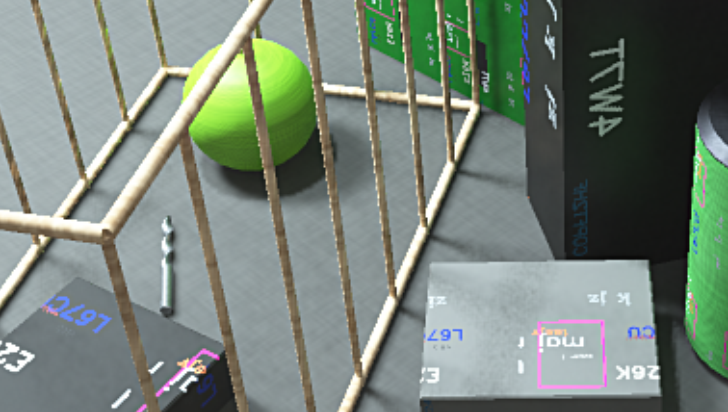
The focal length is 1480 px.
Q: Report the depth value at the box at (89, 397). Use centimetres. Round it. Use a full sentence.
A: From the look of it, the box at (89, 397) is 57cm from the camera.
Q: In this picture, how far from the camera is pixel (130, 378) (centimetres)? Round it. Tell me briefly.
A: The camera sees pixel (130, 378) at a depth of 57cm.
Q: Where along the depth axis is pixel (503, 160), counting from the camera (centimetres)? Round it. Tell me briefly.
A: In this image, the depth of pixel (503, 160) is roughly 69cm.
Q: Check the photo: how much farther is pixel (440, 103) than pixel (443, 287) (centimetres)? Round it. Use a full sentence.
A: From the viewpoint, pixel (440, 103) is farther than pixel (443, 287) by approximately 13cm.
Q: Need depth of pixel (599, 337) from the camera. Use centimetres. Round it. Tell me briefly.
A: The depth of pixel (599, 337) is 56cm.
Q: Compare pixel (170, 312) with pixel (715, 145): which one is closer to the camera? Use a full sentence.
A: Between pixel (715, 145) and pixel (170, 312), the nearer to the camera turns out to be pixel (715, 145).
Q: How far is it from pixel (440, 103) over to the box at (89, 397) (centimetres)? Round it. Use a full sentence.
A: The real-world distance between pixel (440, 103) and the box at (89, 397) is approximately 24cm.
